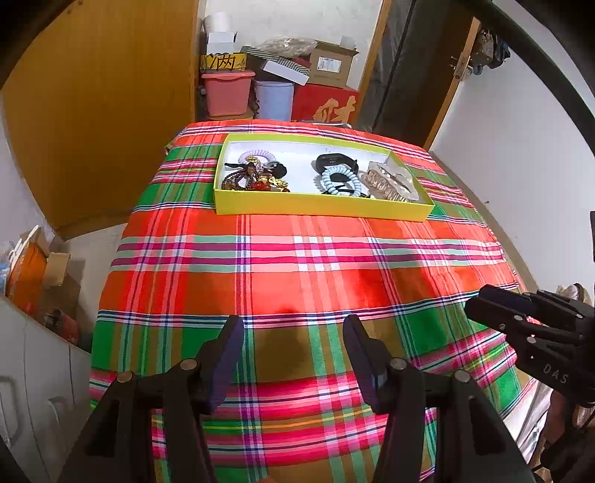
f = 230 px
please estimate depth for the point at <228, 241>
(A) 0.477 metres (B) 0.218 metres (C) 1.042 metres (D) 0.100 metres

B

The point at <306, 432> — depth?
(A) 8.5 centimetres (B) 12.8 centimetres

B

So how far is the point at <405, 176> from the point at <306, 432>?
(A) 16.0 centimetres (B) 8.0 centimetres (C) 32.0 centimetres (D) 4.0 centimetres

C

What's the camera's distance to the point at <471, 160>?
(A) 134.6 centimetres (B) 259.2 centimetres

A

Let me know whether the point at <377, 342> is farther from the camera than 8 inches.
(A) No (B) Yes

A

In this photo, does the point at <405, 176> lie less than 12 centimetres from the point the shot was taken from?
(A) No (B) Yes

A

